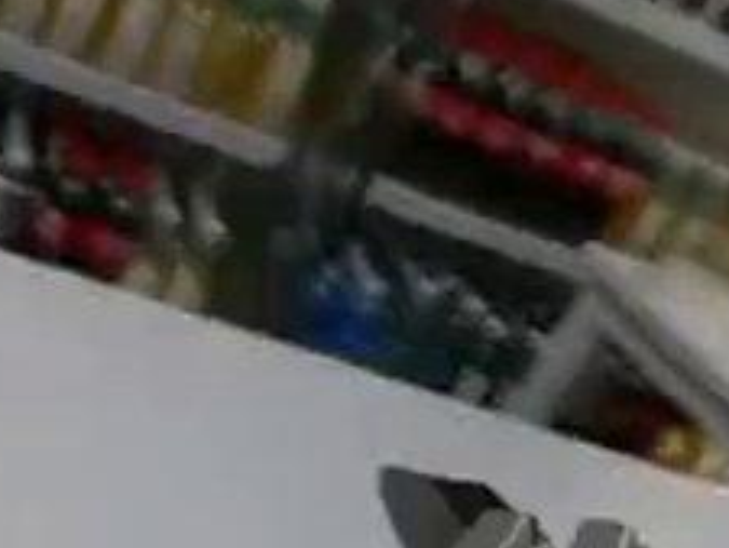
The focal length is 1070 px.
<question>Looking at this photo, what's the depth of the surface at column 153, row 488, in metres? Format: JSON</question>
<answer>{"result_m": 0.5}</answer>
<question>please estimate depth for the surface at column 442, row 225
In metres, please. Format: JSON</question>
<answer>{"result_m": 1.6}</answer>
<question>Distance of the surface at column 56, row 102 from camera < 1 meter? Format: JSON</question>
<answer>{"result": false}</answer>
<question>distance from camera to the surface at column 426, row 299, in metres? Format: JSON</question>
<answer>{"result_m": 1.6}</answer>
